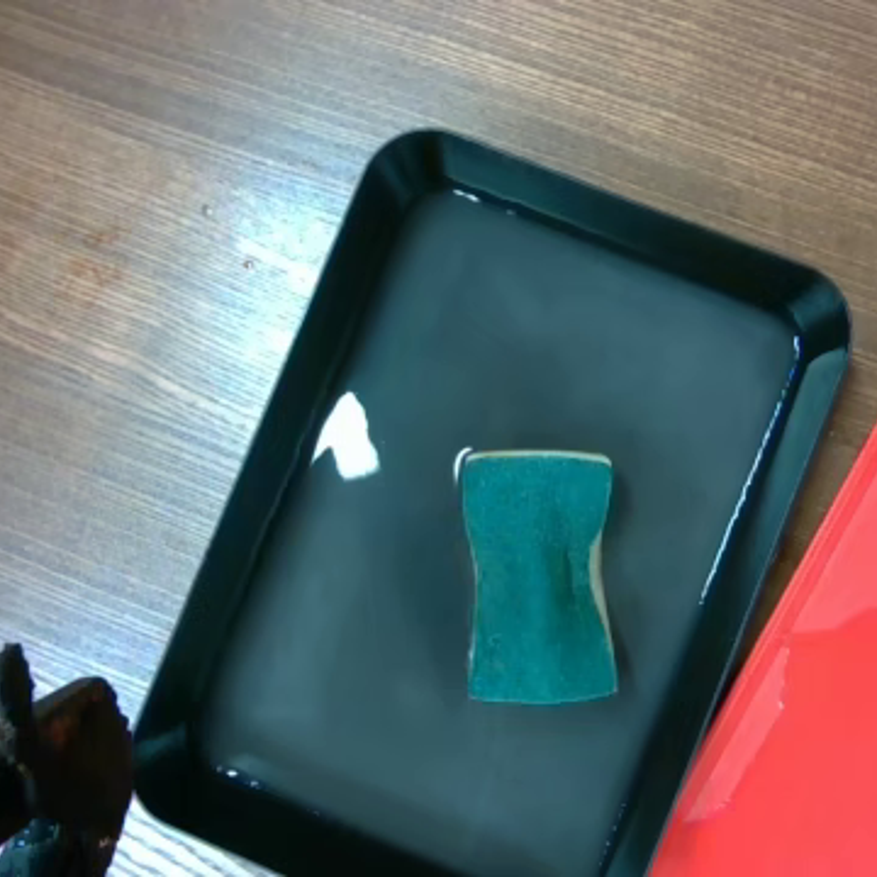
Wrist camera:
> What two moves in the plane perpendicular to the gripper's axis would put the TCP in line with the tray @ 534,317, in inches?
0.2 inches right and 1.0 inches down
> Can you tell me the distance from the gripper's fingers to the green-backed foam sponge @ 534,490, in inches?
roughly 7.5 inches
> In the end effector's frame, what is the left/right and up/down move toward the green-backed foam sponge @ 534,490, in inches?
0.2 inches right and 2.8 inches down
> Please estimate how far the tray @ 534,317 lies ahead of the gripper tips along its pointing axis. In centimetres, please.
roughly 23.9 centimetres
